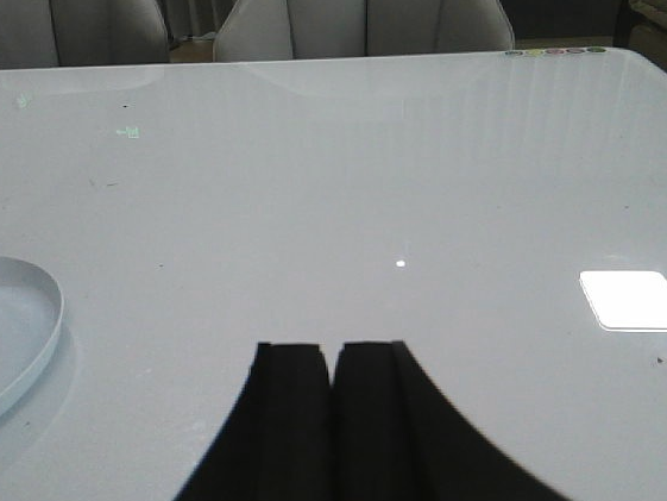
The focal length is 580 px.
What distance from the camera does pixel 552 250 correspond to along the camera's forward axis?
16.98 inches

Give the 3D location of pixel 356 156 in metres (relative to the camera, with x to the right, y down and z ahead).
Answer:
(0.022, -0.093, 0.579)

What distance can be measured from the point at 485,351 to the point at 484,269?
82 millimetres

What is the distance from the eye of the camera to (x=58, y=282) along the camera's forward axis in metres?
0.391

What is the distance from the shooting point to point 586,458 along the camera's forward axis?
28.8 cm

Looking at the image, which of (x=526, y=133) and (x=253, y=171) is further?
(x=526, y=133)

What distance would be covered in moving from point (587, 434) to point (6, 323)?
356mm

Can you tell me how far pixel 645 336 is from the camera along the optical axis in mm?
354

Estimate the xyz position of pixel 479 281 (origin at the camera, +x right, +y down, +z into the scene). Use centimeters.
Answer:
(10.0, 2.1, 40.4)

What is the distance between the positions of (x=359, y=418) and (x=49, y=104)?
784 mm

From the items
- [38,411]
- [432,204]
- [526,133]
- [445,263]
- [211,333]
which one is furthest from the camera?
[526,133]

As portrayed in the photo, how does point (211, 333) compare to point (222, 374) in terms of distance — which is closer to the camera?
point (222, 374)

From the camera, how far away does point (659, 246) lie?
0.429 m

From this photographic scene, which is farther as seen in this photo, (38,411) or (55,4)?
(55,4)

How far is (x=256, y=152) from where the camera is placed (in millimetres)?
597

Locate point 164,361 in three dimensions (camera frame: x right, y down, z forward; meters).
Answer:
(-0.101, 0.066, 0.352)

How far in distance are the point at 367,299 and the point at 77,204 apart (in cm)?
29.1

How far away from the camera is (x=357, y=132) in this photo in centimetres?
62.8

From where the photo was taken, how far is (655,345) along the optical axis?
348 millimetres

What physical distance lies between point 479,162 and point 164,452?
387 millimetres

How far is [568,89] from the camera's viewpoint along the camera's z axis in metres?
0.709

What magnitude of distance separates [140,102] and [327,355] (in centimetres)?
52.0

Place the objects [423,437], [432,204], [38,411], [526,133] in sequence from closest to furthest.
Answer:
1. [423,437]
2. [38,411]
3. [432,204]
4. [526,133]
